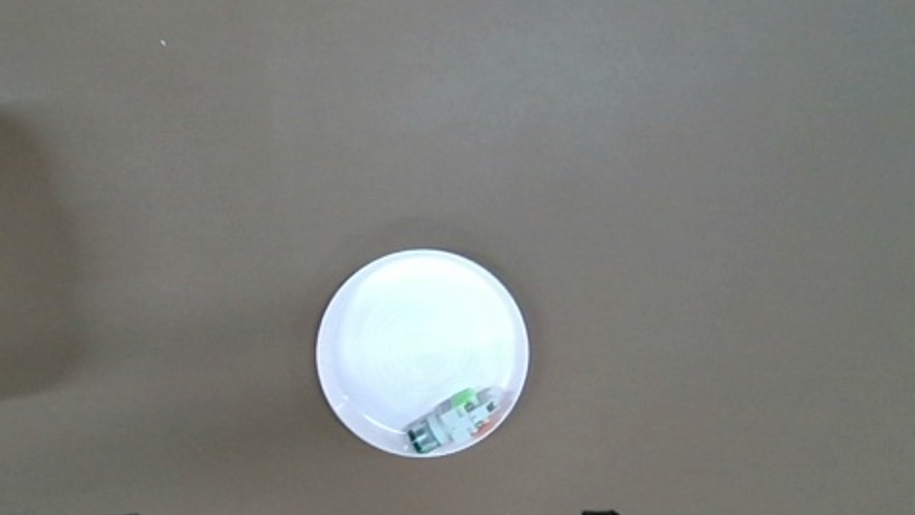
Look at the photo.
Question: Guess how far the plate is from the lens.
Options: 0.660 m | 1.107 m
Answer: 0.660 m

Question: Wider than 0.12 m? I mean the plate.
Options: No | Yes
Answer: Yes

